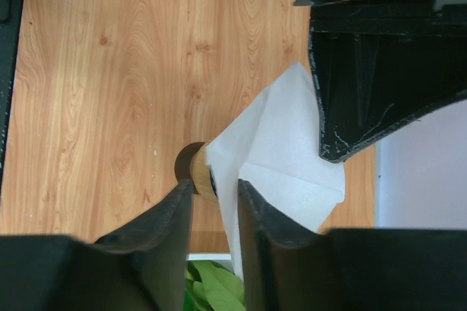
**Moving forward 2cm along where it's aimed, does the hand stay short of the paper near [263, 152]? Return JSON.**
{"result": true}

**how far left-right is the paper relative to the hand
Use cm. Return JSON. Use signs: + is left.**
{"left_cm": -3.6}

